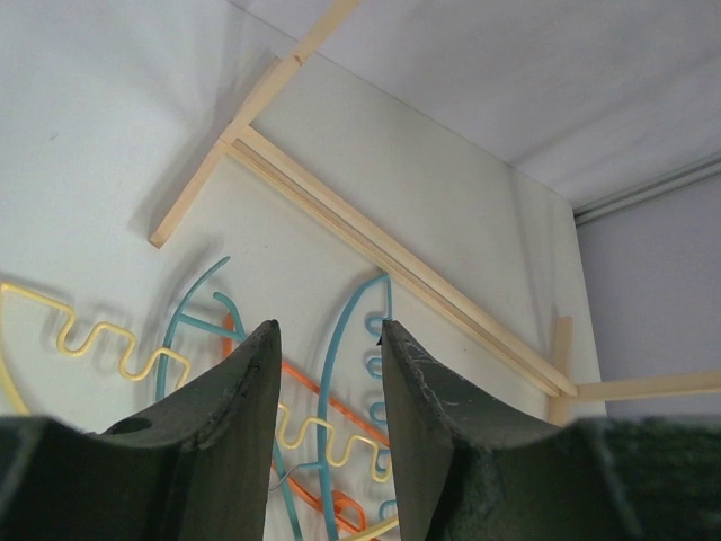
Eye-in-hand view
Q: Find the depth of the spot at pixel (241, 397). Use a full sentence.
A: The spot at pixel (241, 397) is at a depth of 0.086 metres.
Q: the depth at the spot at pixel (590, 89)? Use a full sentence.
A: The camera sees the spot at pixel (590, 89) at a depth of 0.694 metres.
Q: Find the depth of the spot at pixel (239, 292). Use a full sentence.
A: The range from the camera to the spot at pixel (239, 292) is 0.459 metres.
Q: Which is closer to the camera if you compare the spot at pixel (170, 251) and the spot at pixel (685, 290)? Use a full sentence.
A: In this photo, of the spot at pixel (170, 251) and the spot at pixel (685, 290), the one closer to the camera is the spot at pixel (170, 251).
